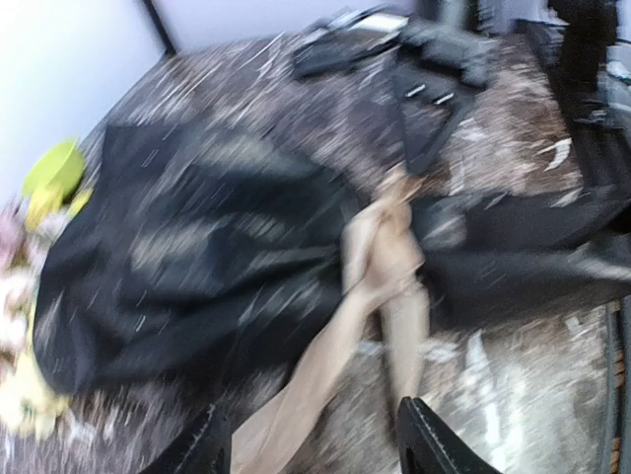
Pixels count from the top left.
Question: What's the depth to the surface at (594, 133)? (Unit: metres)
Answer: About 0.248 m.

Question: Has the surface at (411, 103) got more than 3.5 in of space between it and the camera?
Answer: Yep

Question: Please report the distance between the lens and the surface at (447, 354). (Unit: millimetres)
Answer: 186 mm from the camera.

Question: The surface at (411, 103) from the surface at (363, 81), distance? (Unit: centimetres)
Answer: I'd say 17.5 cm.

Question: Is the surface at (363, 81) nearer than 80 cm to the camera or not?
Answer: Yep

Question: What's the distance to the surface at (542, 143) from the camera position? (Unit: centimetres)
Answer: Its depth is about 25.8 cm.

